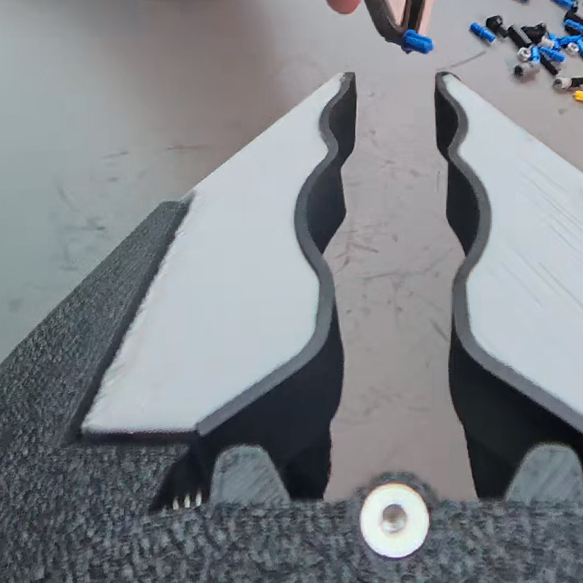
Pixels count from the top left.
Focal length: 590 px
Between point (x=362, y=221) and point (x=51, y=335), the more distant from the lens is point (x=362, y=221).
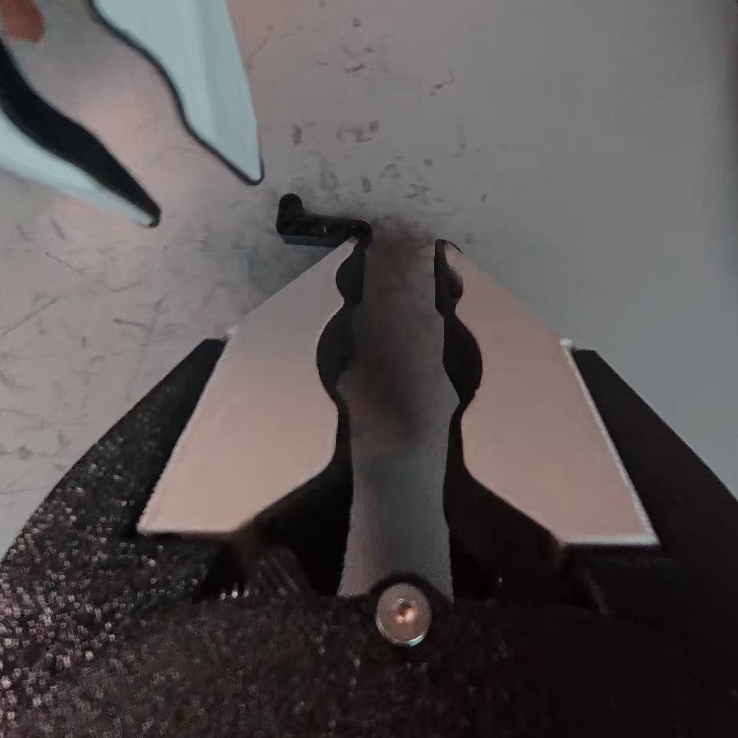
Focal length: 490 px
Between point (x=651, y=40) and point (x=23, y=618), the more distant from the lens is point (x=651, y=40).
